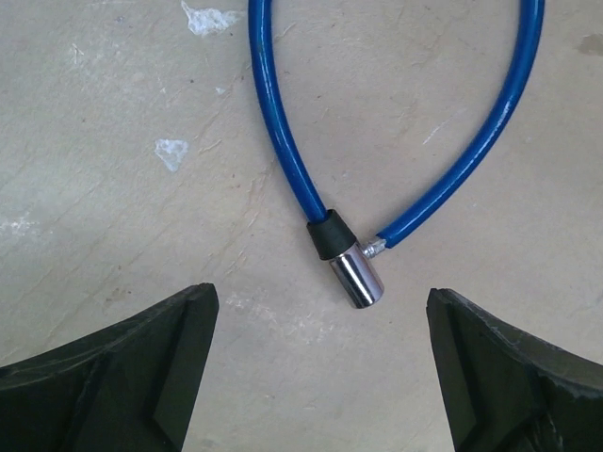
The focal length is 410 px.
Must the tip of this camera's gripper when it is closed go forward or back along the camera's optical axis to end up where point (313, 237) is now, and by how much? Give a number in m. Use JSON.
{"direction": "forward", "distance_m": 0.085}

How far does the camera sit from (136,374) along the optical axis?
0.094 metres

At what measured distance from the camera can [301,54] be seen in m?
0.223

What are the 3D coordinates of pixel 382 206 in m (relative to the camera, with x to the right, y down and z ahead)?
(0.051, -0.012, 0.251)

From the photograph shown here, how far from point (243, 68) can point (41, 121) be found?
4.02 inches

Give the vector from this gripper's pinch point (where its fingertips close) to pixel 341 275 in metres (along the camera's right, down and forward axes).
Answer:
(0.016, 0.003, 0.086)

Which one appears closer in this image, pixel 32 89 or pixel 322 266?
pixel 32 89

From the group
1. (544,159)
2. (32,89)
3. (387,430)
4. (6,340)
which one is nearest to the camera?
(32,89)

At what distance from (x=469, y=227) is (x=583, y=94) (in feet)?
0.394

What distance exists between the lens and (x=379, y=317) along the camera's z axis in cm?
26.9

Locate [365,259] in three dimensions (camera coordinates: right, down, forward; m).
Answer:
(0.038, 0.020, 0.238)

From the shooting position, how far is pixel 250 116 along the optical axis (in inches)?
8.91

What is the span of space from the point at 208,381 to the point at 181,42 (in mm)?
197

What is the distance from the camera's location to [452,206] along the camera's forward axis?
0.259 meters

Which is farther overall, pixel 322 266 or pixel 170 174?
pixel 322 266

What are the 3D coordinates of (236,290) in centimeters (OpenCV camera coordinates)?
(-3.8, 3.9, 24.8)

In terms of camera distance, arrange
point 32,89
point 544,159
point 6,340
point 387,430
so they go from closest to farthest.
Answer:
1. point 32,89
2. point 6,340
3. point 544,159
4. point 387,430

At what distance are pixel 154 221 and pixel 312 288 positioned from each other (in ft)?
0.327

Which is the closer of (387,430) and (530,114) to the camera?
(530,114)

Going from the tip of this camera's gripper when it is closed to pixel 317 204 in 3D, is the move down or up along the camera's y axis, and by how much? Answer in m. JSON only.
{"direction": "up", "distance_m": 0.037}

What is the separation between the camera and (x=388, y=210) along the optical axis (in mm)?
253

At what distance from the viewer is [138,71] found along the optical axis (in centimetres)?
21.3

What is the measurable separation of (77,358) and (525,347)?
9.4 cm

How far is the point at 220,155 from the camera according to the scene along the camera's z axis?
0.229 m

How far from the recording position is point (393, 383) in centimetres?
28.4

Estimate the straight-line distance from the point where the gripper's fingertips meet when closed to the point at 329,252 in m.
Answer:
0.082

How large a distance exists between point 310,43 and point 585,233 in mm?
241
